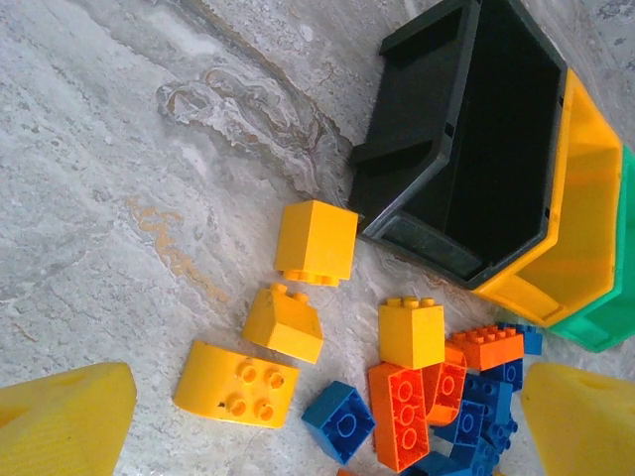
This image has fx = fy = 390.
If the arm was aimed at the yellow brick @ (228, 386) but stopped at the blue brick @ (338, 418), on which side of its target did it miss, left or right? Right
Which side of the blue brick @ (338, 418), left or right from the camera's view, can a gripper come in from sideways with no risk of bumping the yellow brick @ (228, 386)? Right
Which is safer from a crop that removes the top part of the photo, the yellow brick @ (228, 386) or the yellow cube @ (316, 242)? The yellow brick
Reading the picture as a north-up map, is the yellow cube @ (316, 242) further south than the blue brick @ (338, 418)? No
